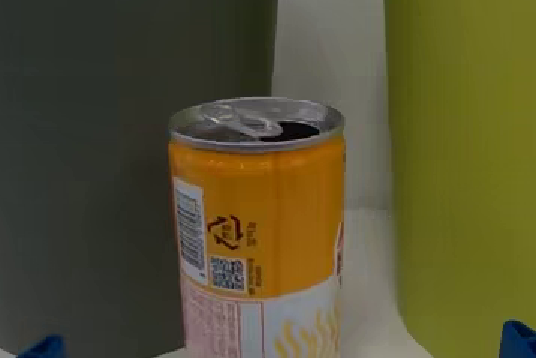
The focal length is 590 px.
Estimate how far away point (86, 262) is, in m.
0.25
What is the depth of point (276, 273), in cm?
16.5
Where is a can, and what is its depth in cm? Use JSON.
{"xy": [261, 300], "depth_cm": 16.8}
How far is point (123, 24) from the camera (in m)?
0.21
